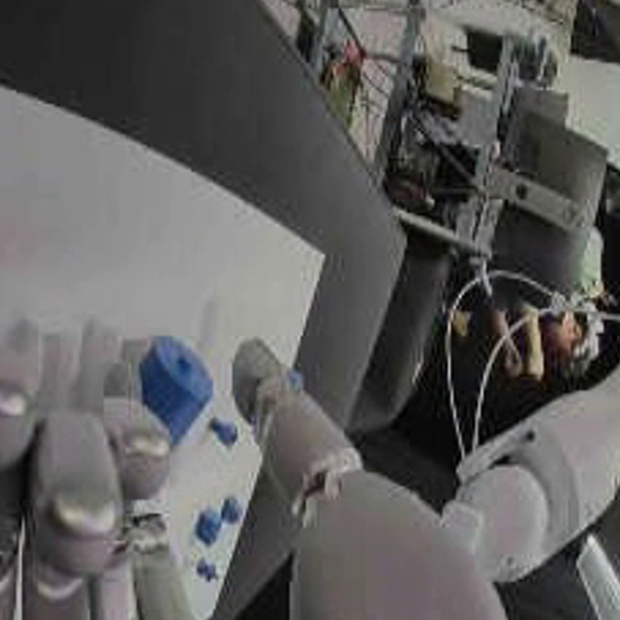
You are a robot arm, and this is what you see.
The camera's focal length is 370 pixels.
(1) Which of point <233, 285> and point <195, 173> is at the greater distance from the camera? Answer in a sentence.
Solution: It would be point <233, 285>.
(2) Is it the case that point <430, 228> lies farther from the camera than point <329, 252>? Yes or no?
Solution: Yes.
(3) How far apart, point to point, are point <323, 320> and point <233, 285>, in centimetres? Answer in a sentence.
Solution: It's about 19.1 centimeters.
